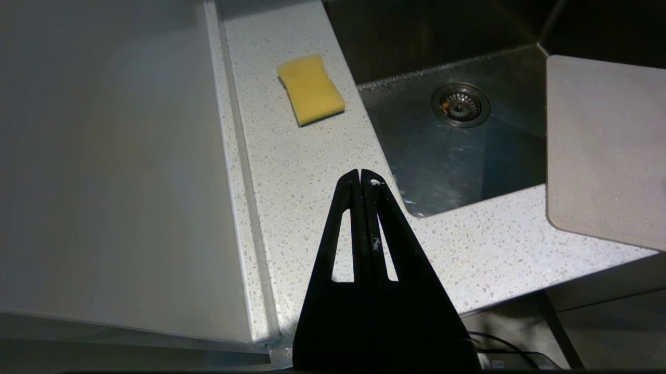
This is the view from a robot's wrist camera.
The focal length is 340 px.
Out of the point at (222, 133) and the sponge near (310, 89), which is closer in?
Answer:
I'd say the point at (222, 133).
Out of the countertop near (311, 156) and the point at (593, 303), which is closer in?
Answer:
I'd say the countertop near (311, 156).
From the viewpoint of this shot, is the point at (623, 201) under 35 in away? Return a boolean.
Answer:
True
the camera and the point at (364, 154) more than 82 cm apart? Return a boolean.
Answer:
False
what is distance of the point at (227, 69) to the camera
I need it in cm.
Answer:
Around 43.4 cm.
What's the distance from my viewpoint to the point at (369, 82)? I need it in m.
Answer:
Looks like 0.732 m.
